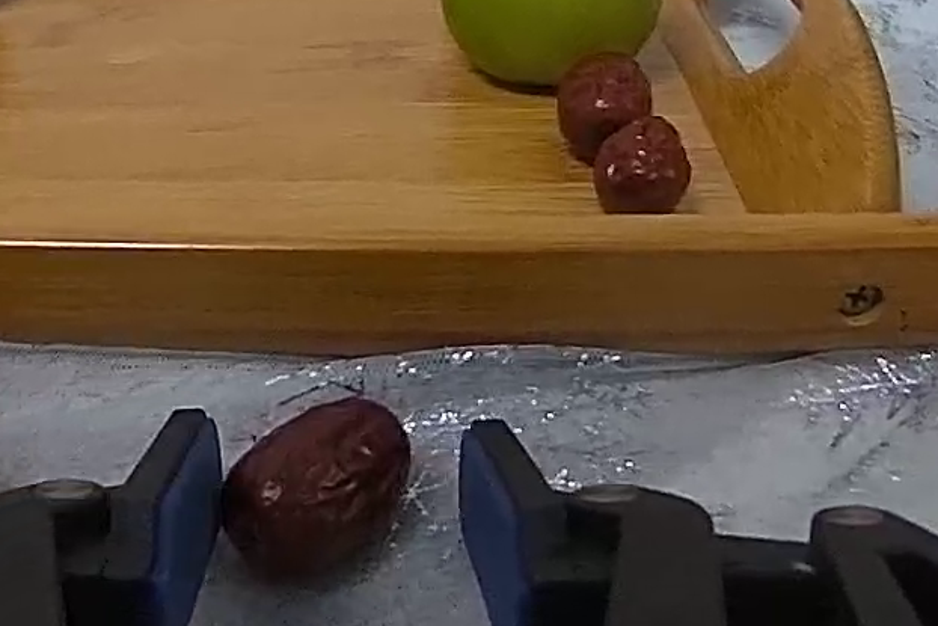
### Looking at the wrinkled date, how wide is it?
3.1 cm

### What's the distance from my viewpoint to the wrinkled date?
15.8 cm

